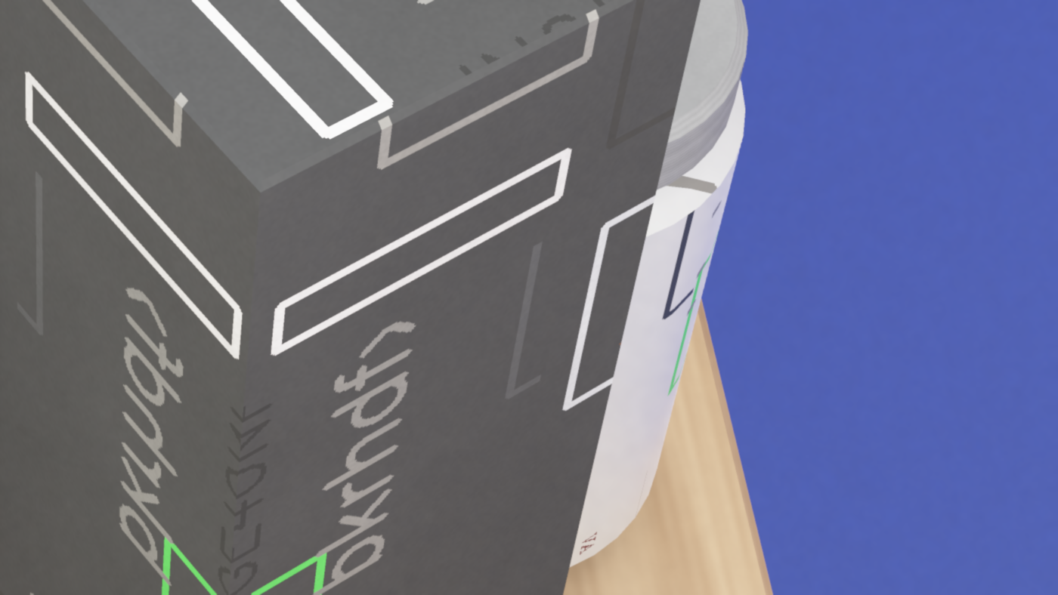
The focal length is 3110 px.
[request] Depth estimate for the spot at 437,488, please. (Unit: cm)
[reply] 43.3 centimetres.
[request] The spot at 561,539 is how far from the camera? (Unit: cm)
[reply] 47.4 centimetres.
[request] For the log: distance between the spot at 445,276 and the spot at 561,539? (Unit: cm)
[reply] 9.3 centimetres.
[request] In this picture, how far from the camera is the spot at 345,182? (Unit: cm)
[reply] 35.9 centimetres.
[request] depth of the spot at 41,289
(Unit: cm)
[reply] 41.7 centimetres.
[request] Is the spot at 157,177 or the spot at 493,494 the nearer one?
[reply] The spot at 157,177.
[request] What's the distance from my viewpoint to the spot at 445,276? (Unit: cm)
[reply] 39.1 centimetres.
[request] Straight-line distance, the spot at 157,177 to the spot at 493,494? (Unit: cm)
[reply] 9.6 centimetres.
